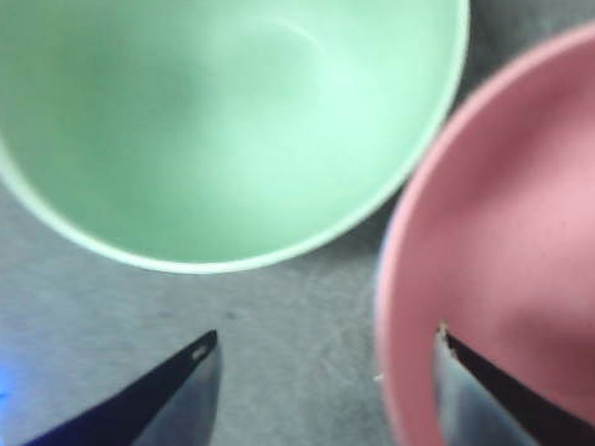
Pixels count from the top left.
Camera distance of the green bowl at column 211, row 93?
A) 234mm B) 444mm
Answer:
A
how far is it the point at column 275, row 133 to the green bowl at column 211, row 93
A) 20mm B) 32mm
Answer:
B
Depth to the point at column 239, row 410, please.
A) 222mm B) 346mm
Answer:
A
Tell me how far into the scene the point at column 134, row 16 sits, measured from the camera.
A) 2084mm B) 985mm C) 220mm D) 466mm
Answer:
C
nearer the camera? the point at column 547, row 133 or the point at column 219, row 366
A) the point at column 547, row 133 B) the point at column 219, row 366
Answer:
B
Depth of the point at column 335, row 153 from the viewer?
A) 35mm B) 216mm C) 64mm D) 118mm
Answer:
B
